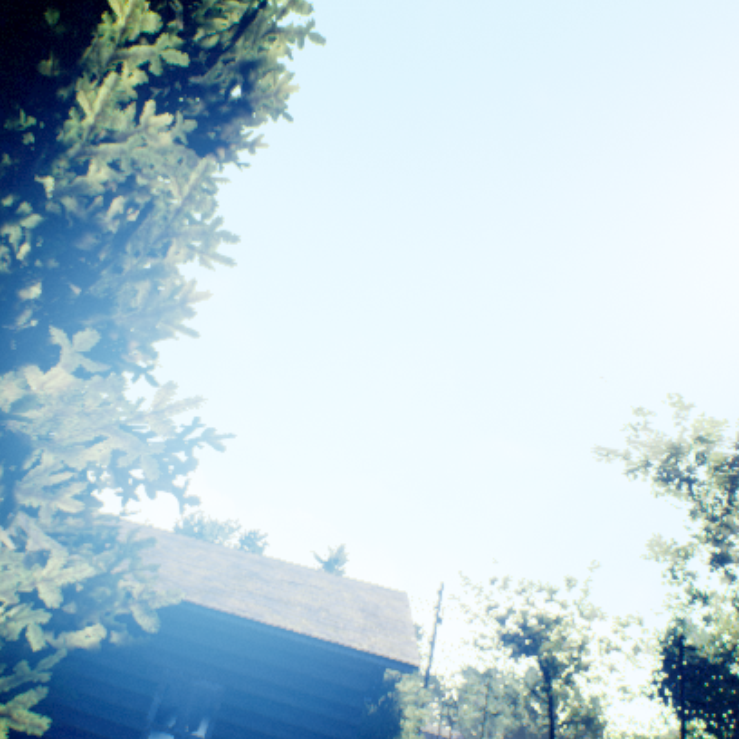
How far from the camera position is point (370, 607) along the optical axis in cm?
1077

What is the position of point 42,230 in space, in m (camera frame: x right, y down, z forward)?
(-4.65, -1.93, 7.93)

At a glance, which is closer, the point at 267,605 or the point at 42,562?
the point at 42,562

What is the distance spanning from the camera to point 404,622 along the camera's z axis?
10.2m

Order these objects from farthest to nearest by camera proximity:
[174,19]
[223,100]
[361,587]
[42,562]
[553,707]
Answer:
[553,707] > [361,587] > [223,100] > [174,19] > [42,562]

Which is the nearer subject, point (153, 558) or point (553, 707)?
point (153, 558)

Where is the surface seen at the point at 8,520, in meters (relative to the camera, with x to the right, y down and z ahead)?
(-3.98, 1.67, 5.81)

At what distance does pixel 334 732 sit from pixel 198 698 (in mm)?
10954

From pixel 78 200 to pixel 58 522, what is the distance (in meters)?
4.62

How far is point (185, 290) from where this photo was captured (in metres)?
8.27

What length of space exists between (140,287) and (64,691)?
541cm

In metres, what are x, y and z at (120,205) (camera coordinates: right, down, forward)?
(-3.42, -2.19, 7.78)

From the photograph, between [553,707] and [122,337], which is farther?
[553,707]

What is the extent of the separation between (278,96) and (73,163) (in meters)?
5.15

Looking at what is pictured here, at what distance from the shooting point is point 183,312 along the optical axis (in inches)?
330

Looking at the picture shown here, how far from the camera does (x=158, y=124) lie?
857cm

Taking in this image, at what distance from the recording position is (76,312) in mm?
8732

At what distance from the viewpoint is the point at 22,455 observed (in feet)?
20.9

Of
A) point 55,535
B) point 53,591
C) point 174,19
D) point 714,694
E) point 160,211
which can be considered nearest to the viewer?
point 53,591

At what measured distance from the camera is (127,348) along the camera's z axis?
865 centimetres

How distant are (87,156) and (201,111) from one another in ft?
14.4

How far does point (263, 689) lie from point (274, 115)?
34.5ft

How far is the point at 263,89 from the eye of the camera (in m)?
11.6
